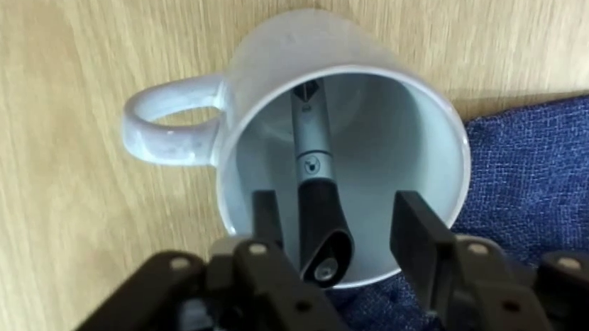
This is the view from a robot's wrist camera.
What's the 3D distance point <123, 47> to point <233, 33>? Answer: 5.8 cm
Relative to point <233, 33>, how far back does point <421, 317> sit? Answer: 5.7 cm
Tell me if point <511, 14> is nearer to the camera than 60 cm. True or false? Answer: true
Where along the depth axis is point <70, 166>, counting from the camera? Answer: 29.2 cm
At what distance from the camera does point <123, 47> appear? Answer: 26.8 cm
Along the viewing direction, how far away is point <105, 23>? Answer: 26.1 cm
